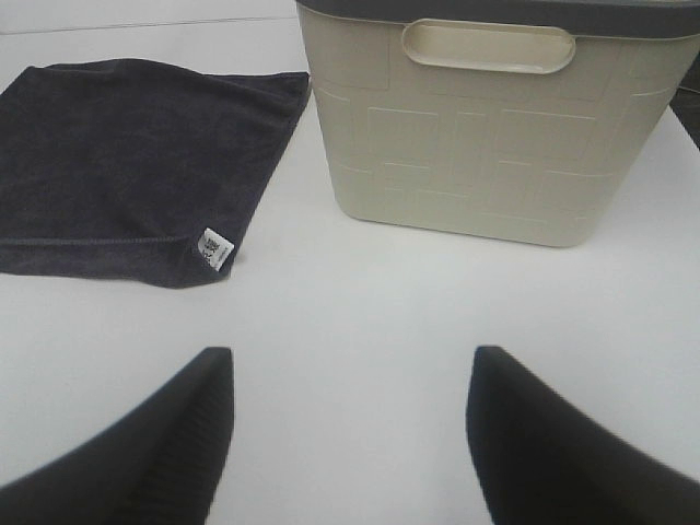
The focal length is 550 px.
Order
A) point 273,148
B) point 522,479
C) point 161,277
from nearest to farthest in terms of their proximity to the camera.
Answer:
point 522,479 < point 161,277 < point 273,148

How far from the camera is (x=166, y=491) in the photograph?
0.080m

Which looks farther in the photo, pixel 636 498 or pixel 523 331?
pixel 523 331

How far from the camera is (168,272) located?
0.439 m

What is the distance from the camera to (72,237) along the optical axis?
0.470 m

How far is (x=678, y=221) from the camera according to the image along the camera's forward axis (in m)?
0.459

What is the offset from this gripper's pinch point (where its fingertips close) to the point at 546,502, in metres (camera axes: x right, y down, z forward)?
(0.029, 0.007, -0.039)

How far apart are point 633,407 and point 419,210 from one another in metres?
0.201

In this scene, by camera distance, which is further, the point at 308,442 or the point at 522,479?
the point at 308,442

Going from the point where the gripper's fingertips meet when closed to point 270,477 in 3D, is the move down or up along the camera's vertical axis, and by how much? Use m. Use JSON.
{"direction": "down", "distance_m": 0.113}

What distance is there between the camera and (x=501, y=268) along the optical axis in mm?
434

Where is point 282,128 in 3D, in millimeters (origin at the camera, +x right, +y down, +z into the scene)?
(-67, -115, 547)

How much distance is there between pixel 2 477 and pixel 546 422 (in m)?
0.380

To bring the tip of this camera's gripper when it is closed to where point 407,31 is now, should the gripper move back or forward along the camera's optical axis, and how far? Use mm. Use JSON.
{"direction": "forward", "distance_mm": 183}

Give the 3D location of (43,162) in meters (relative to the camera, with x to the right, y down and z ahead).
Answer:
(-0.296, -0.078, 0.533)

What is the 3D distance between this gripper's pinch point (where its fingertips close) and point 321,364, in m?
0.273

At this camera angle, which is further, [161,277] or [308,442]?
[161,277]

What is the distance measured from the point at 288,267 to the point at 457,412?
0.174m

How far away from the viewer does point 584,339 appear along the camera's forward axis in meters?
0.391

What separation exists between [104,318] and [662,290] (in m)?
0.423

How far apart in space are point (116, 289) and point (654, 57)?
39.9 cm

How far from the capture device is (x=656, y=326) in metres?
0.396

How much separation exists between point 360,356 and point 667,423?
20.1 centimetres

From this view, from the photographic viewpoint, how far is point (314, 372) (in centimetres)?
38.4

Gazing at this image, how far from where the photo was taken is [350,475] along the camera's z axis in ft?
1.110

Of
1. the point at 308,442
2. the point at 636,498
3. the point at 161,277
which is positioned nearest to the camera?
the point at 636,498

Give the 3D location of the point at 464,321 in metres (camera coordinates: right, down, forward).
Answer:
(0.085, 0.058, 0.405)
